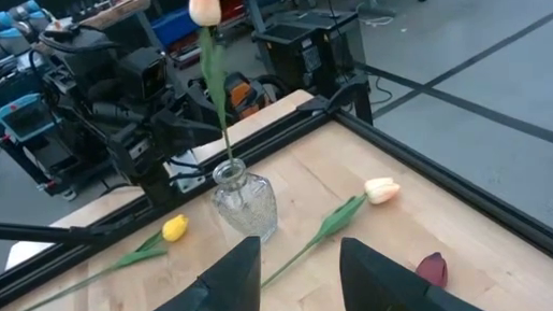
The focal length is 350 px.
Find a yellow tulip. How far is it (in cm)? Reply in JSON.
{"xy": [174, 228], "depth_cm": 57.4}
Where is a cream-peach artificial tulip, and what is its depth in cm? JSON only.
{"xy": [381, 187], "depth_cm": 48.5}
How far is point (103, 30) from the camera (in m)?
2.33
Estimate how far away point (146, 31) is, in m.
2.40
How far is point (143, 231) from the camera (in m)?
0.64
